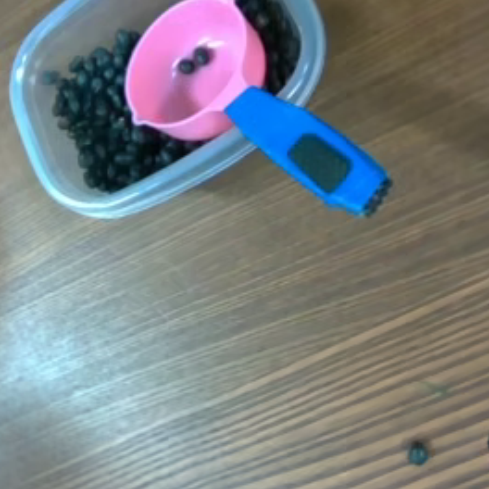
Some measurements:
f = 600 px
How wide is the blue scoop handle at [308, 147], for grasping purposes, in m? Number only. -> 0.025
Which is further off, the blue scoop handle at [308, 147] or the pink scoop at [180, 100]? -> pink scoop
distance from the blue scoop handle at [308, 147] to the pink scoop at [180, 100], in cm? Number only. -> 10.8
